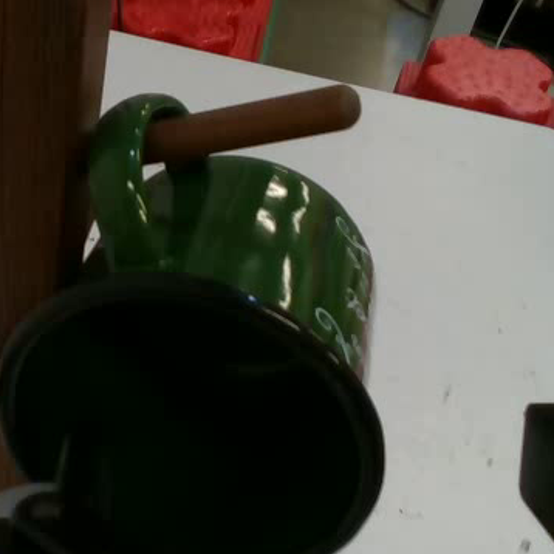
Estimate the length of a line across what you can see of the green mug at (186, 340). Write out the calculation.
Actual size: about 7.1 cm
Edges: (66, 291), (378, 419)
Size in the image = sqrt((378 - 66)^2 + (419 - 291)^2) = 337 px
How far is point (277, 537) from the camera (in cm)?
23.3
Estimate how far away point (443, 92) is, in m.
0.92
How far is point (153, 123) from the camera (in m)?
0.21
